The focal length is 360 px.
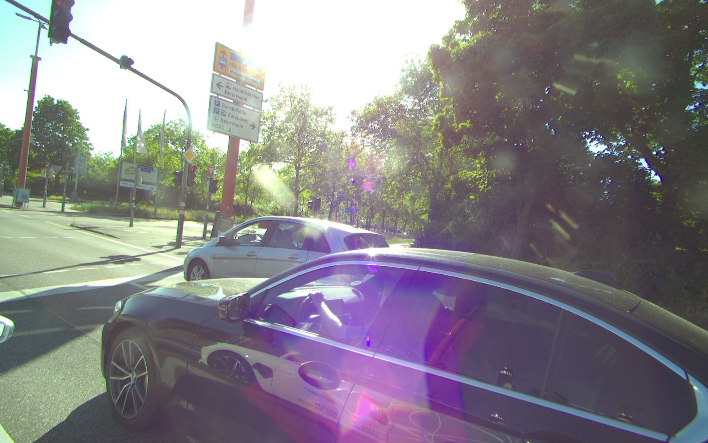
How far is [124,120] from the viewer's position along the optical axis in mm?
33149

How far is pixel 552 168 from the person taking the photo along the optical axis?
11452 mm

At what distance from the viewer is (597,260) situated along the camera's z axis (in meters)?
12.4

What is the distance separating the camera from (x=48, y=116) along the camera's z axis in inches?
2079

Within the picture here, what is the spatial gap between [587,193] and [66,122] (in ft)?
217

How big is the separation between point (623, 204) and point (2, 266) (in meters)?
19.3

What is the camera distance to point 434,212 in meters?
32.8

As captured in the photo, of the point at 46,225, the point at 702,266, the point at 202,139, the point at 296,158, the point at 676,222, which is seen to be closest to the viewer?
the point at 702,266

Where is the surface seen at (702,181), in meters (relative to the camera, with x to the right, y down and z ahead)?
(8.71, -1.22, 9.14)

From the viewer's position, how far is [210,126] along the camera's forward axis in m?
12.4

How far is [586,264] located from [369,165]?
65.2 ft

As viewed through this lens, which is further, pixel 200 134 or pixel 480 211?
pixel 200 134

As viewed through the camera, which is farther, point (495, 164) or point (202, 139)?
point (202, 139)

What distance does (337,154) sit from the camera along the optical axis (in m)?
34.2

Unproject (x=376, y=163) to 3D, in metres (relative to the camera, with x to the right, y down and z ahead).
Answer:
(1.72, -5.40, 29.94)

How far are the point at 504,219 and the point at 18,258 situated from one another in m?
16.4

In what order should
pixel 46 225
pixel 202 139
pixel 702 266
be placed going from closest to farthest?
pixel 702 266, pixel 46 225, pixel 202 139

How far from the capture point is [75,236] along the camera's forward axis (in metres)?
13.4

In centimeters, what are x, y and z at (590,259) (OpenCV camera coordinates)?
(783, 90, 1211)

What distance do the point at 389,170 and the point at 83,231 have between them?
21.8 metres

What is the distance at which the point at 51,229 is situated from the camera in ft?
47.5

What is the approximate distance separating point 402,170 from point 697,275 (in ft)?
68.0

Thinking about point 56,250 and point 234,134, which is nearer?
point 56,250
